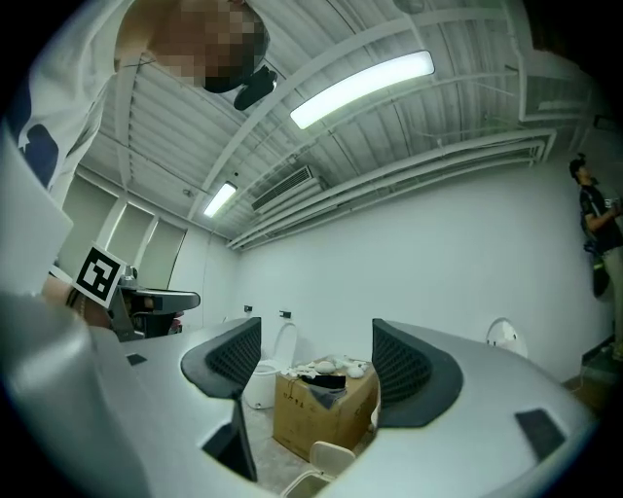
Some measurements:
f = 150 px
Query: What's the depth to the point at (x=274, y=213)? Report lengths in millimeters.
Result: 2338
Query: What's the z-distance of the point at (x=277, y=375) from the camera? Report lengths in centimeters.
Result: 87.1
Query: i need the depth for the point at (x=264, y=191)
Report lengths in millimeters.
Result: 2239
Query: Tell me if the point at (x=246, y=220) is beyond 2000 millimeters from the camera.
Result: yep
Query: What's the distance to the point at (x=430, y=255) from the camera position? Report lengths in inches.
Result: 47.7
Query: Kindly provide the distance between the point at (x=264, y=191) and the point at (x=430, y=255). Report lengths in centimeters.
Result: 240.8
